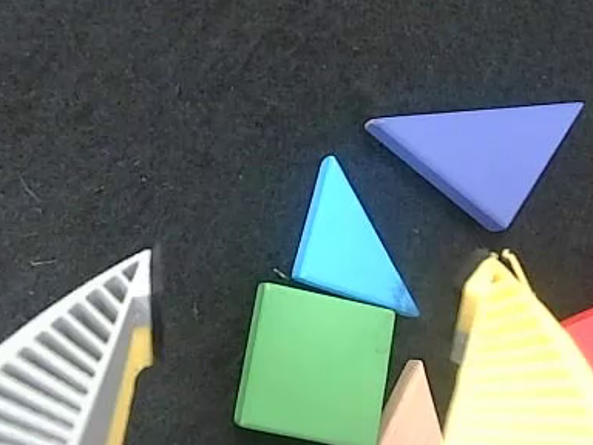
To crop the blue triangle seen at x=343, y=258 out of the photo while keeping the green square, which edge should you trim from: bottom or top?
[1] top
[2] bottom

[1] top

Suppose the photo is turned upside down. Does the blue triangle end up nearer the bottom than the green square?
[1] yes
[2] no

[1] yes

